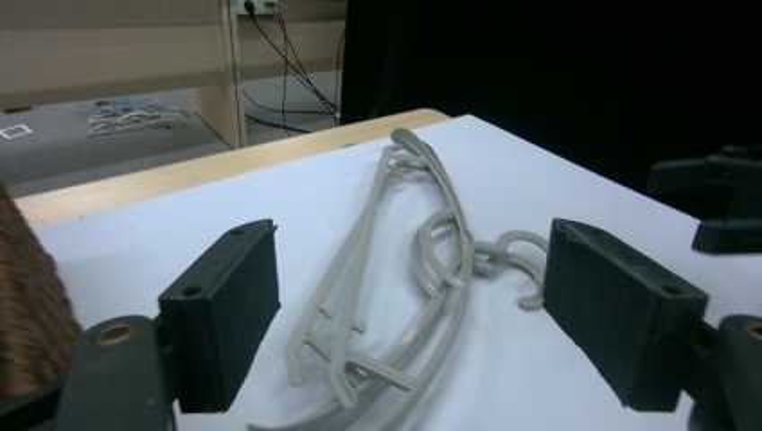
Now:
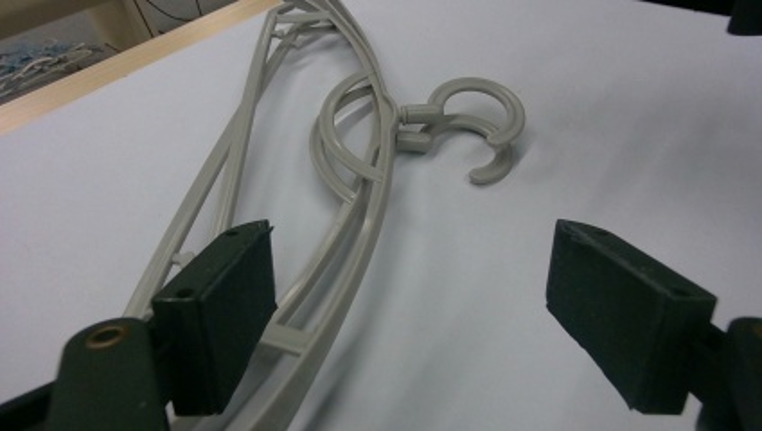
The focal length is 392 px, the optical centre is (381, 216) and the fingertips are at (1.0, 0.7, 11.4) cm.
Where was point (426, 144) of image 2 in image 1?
[490, 270]
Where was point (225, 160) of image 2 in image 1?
[355, 247]
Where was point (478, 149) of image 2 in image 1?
[526, 283]
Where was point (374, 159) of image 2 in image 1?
[456, 272]
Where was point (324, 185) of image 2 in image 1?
[416, 283]
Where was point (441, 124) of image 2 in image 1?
[501, 259]
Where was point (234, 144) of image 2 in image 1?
[361, 235]
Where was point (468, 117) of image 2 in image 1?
[522, 258]
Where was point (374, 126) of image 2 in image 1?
[455, 249]
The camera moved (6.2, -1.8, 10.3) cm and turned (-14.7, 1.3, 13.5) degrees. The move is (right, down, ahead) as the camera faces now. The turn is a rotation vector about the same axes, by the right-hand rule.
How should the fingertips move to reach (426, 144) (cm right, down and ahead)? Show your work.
In image 1: (490, 270)
Lens distortion: small
With the camera's turn undone = (490, 270) rotated by (14.7, -1.3, -13.5) degrees = (479, 144)
Disparity in x = 479 − 426 = 53 px
Pixels from centre = 479 − 381 = 98 px
Depth = (focal length × move right − pixels from centre × move ahead) ÷ disparity = (392 × 6.2 − 98 × 10.3) ÷ 53 = (2430.4 − 1009.4) ÷ 53 = 1421 ÷ 53 = 26.8 cm
Right of the camera = (x − centre x) × depth ÷ focal length = (426 − 381) × 26.8 ÷ 392 = 3.1 cm
Down from the camera = (y − centre y) × depth ÷ focal length = (144 − 216) × 26.8 ÷ 392 = -4.9 cm
Offset = (right, down, depth) − fingertips = (3.1, -4.9, 26.8) − (1.0, 0.7, 11.4) = (2.1, -5.6, 15.4) cm
Between the fingers? no
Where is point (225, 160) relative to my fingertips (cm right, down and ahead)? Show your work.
In image 1: (355, 247)
Lens distortion: small
With the camera's turn undone = (355, 247) rotated by (14.7, -1.3, -13.5) degrees = (342, 153)
Disparity in x = 342 − 225 = 117 px
Pixels from centre = 342 − 381 = -39 px
Depth = (focal length × move right − pixels from centre × move ahead) ÷ disparity = (392 × 6.2 − (-39) × 10.3) ÷ 117 = (2430.4 − (-401.7)) ÷ 117 = 2832.1 ÷ 117 = 24.2 cm
Right of the camera = (x − centre x) × depth ÷ focal length = (225 − 381) × 24.2 ÷ 392 = -9.6 cm
Down from the camera = (y − centre y) × depth ÷ focal length = (160 − 216) × 24.2 ÷ 392 = -3.5 cm
Offset = (right, down, depth) − fingertips = (-9.6, -3.5, 24.2) − (1.0, 0.7, 11.4) = (-10.6, -4.2, 12.8) cm
Between the fingers? no
